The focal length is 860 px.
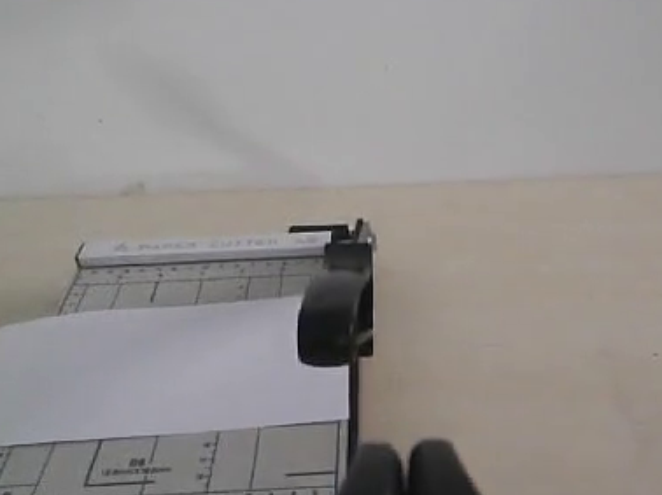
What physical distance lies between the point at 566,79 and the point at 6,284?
0.430m

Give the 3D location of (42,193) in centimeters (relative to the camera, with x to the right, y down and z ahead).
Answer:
(-23.5, -4.4, 74.0)

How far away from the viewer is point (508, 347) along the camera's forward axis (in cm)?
52.1

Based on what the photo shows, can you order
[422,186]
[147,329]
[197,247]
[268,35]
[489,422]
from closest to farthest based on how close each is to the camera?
[489,422] → [147,329] → [197,247] → [268,35] → [422,186]

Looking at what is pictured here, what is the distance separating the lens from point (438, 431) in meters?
0.469

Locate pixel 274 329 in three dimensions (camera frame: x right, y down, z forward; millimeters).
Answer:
(-32, 47, 498)

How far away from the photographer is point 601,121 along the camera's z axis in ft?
2.146

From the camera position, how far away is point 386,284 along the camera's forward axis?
0.589 metres

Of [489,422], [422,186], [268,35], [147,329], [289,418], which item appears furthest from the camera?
[422,186]

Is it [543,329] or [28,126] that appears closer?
[543,329]

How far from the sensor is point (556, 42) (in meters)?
0.621

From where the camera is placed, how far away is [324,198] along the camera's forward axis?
694 millimetres

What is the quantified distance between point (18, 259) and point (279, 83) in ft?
0.759

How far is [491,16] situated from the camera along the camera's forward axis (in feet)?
2.016

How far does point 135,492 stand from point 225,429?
0.169ft

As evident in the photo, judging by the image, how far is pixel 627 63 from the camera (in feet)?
2.051

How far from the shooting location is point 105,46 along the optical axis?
659 millimetres

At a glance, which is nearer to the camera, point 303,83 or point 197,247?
point 197,247

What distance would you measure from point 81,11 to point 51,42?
3.6cm

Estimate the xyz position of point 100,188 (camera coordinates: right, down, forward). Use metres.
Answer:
(-0.188, -0.048, 0.733)

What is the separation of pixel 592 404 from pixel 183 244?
0.279 m

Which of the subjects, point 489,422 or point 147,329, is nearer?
point 489,422

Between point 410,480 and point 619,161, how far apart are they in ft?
2.030
